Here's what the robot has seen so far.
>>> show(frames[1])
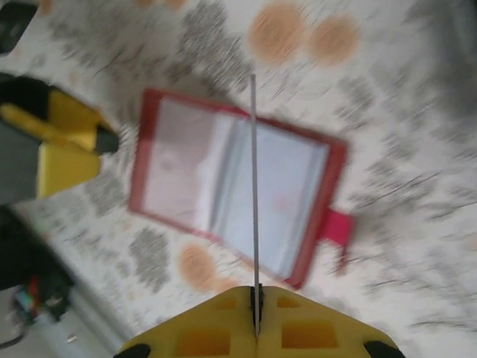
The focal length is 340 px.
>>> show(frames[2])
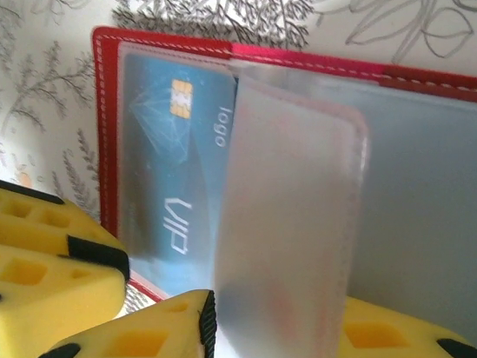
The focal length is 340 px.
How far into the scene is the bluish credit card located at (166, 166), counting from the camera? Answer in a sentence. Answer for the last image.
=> In camera coordinates, the bluish credit card located at (166, 166) has a depth of 4.6 inches.
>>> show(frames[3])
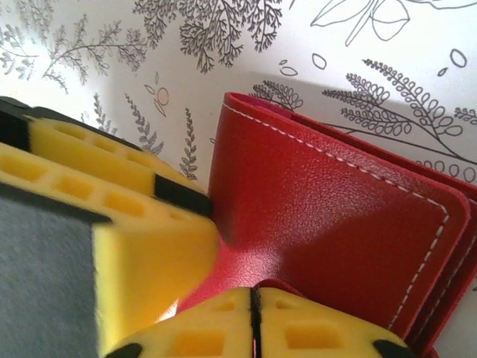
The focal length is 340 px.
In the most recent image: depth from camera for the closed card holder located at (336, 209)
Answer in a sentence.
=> The distance between the lens and the closed card holder located at (336, 209) is 3.0 inches.
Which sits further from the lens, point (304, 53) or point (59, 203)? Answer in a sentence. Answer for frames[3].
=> Comparing point (304, 53) and point (59, 203), the more distant object is point (304, 53).
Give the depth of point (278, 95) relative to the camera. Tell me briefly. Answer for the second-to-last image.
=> The camera's distance to point (278, 95) comes out to 3.1 inches.
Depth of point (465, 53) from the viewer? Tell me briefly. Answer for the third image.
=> Point (465, 53) appears at a camera distance of 2.8 inches.
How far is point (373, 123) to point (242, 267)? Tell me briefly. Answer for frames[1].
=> Point (373, 123) and point (242, 267) are 5.6 inches apart.
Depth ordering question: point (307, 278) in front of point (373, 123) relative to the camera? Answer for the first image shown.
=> no
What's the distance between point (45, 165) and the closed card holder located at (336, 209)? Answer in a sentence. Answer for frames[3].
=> In the real scene, point (45, 165) and the closed card holder located at (336, 209) are separated by 2.7 inches, point to point.
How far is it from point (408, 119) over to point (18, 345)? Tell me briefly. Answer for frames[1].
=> As the crow flies, point (408, 119) to point (18, 345) is 24.2 inches.
